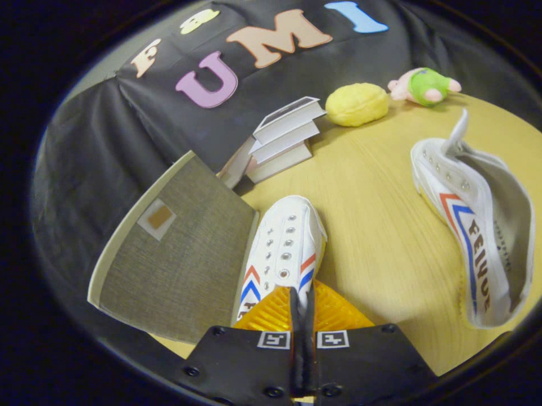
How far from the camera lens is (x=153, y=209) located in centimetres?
17.5

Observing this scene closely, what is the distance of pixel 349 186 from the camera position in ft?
0.796

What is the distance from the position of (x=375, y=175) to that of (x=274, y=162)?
0.747 ft

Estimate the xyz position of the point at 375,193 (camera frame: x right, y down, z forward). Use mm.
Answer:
(128, -14, 203)

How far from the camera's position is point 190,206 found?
0.728 feet

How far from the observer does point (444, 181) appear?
91 mm

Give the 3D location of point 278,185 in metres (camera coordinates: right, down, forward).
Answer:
(0.014, -0.038, 0.359)

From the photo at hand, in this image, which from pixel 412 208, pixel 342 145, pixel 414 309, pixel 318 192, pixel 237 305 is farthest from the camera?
pixel 342 145

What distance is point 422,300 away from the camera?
8.7cm

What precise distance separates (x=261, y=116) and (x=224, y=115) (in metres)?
0.186

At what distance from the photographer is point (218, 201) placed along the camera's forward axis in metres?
0.266

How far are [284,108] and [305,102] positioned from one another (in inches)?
6.74

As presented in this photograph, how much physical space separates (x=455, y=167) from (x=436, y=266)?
0.316ft

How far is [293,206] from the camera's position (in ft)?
0.621

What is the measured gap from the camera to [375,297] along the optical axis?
0.118m

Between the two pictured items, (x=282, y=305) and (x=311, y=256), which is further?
(x=311, y=256)

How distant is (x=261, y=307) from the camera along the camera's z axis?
0.328ft

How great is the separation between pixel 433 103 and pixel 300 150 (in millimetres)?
351

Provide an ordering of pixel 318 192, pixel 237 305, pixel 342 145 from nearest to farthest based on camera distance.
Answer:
1. pixel 237 305
2. pixel 318 192
3. pixel 342 145

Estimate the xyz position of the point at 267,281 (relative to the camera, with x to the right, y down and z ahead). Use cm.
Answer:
(-0.5, 7.0, 13.5)

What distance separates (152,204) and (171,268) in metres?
0.079

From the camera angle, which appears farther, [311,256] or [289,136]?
[289,136]
